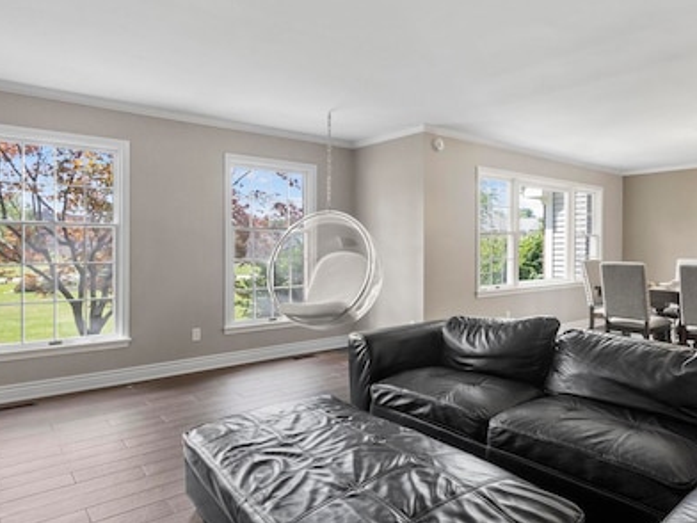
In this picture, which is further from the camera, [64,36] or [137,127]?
[137,127]

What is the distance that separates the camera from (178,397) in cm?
405

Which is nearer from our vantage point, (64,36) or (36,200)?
(64,36)

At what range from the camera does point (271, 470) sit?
1.78 meters

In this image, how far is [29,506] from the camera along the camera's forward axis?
249 centimetres

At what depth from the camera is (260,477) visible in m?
1.75

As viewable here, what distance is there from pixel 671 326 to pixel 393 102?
337cm

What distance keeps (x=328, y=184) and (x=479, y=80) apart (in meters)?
2.38

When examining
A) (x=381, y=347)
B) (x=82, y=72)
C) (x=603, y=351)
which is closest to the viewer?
(x=603, y=351)

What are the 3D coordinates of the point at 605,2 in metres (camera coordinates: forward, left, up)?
(2.35, -1.29, 1.30)

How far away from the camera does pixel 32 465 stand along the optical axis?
2.94 meters

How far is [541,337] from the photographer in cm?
270

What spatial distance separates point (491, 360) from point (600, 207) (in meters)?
5.37

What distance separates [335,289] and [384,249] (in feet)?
4.79

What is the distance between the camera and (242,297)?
527 centimetres

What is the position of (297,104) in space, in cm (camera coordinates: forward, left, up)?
(435, 41, 136)

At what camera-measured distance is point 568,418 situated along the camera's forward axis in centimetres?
209

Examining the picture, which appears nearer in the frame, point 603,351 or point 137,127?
point 603,351

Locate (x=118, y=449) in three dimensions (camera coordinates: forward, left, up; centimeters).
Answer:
(310, 133, -110)

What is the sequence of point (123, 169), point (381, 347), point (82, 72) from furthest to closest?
1. point (123, 169)
2. point (82, 72)
3. point (381, 347)

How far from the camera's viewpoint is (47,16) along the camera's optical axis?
2.86 metres

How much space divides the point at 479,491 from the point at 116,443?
2461 mm

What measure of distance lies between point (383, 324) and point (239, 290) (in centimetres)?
157
